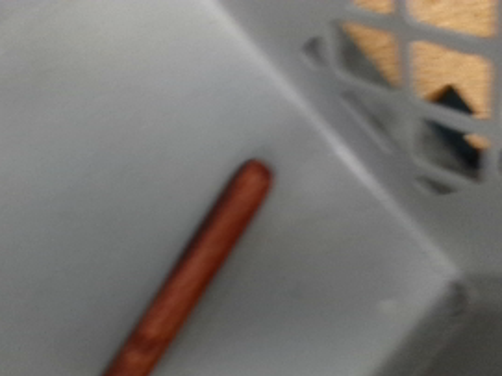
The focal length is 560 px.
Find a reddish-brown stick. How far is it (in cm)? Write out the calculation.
Location: (169, 306)
Endpoints: (154, 299), (185, 319)
Span in the image = sqrt((185 - 154)^2 + (319 - 299)^2) = 37 px
True span ≈ 1.1 cm
Depth = focal length * true span / span in the image = 560 * 1.1 / 37 = 16.6 cm
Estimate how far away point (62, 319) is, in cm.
15.9
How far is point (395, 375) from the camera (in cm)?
18.3
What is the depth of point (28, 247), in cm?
15.9
